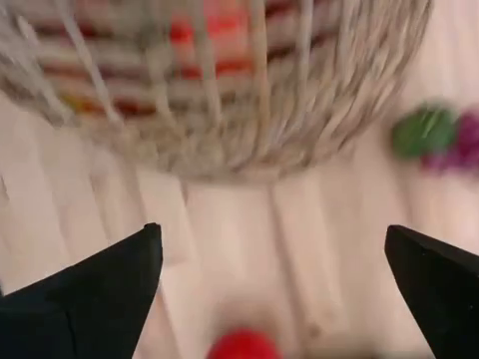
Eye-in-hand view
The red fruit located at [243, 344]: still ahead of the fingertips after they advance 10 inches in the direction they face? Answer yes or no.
No.

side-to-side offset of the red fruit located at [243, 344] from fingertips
Probably 1.5 centimeters to the left.

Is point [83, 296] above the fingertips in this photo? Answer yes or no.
No.

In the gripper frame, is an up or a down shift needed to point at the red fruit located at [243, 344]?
Go down.

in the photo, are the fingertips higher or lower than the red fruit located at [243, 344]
In the photo, the fingertips appear higher than the red fruit located at [243, 344].

